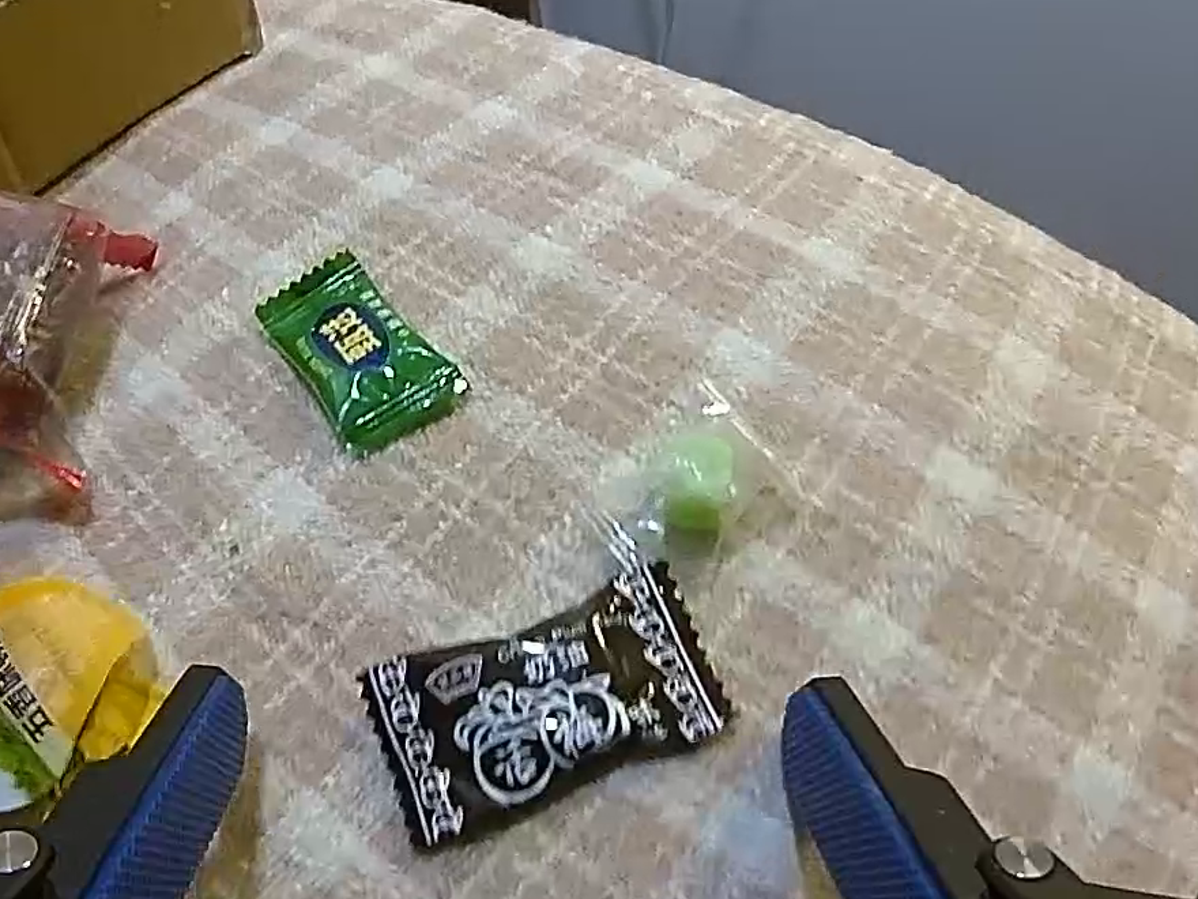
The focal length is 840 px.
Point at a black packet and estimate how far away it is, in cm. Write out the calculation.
Location: (541, 725)
Opposite edges: (388, 762), (700, 644)
Size in the image = √((700 − 388)² + (762 − 644)²) = 334 px
True size ≈ 5.0 cm
Distance from the camera = focal length × true size / size in the image = 840 × 5.0 / 334 = 12.6 cm
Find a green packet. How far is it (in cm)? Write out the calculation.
Location: (361, 352)
Opposite edges: (309, 389), (406, 322)
Size in the image = √((406 − 309)² + (389 − 322)²) = 118 px
True size ≈ 2.3 cm
Distance from the camera = focal length × true size / size in the image = 840 × 2.3 / 118 = 16.4 cm
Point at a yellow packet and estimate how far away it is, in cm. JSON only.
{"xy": [53, 665], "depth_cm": 11.7}
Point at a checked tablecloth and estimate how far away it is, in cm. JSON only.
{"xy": [978, 446], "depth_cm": 14.3}
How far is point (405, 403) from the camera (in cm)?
15.6
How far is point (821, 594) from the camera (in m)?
0.13
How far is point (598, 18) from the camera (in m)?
0.71
